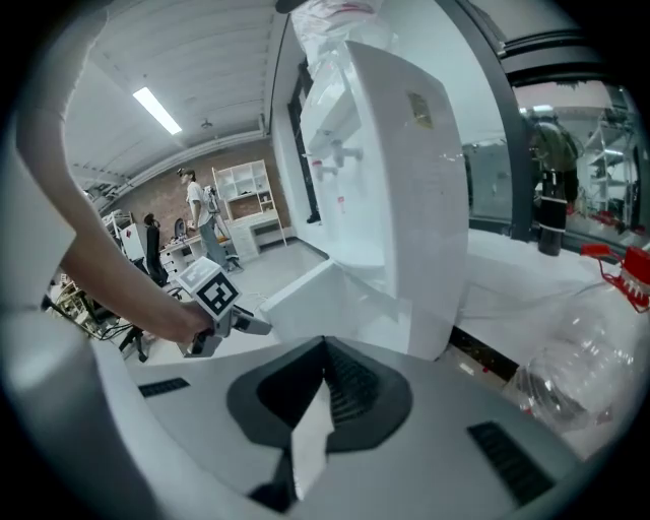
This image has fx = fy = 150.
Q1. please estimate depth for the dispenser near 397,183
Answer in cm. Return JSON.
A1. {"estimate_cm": 18.7}

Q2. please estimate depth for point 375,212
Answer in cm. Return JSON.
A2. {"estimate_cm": 25.4}

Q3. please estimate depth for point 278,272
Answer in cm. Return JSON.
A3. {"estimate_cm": 169.6}

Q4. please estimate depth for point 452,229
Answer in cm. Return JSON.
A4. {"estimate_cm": 26.4}

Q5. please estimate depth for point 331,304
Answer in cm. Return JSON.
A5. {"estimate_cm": 47.1}

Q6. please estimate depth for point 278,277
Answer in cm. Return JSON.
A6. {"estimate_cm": 155.0}

